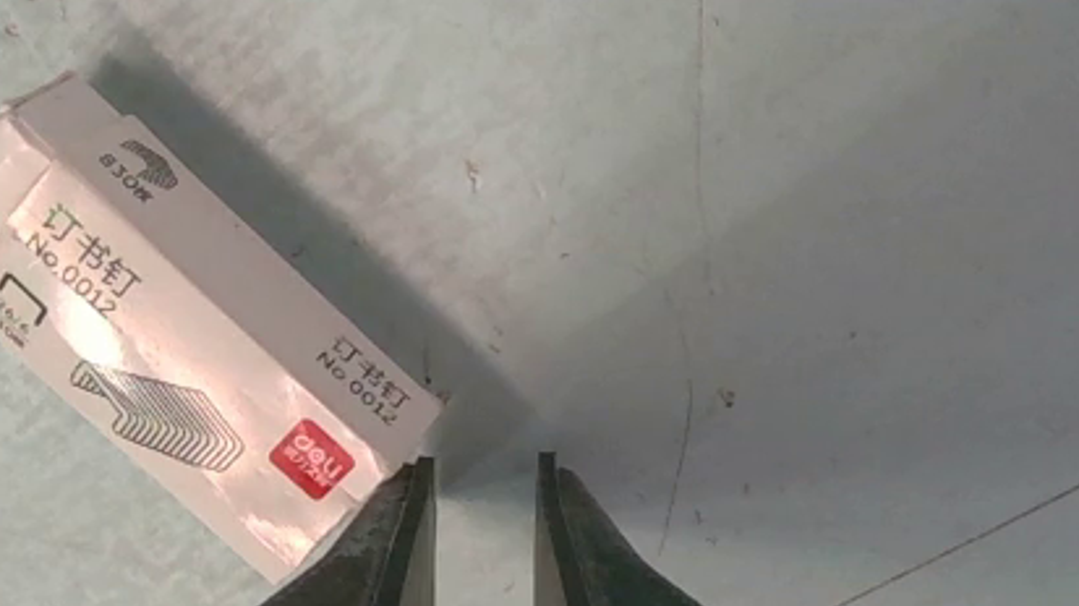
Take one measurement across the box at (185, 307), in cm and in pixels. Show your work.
Physical size ≈ 3.1 cm
Edge pixels: (85, 415), (255, 234)
Apparent size = √((255 − 85)² + (415 − 234)²) = 248 px
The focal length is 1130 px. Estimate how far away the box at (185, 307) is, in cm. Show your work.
Depth = focal length × physical size / apparent size = 1130 × 3.1 / 248 = 14.1 cm
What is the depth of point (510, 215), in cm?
13.7
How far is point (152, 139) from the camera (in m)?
0.140
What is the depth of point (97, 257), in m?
0.132
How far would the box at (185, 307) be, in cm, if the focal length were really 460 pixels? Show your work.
Depth = focal length × physical size / apparent size = 460 × 3.1 / 248 = 5.8 cm
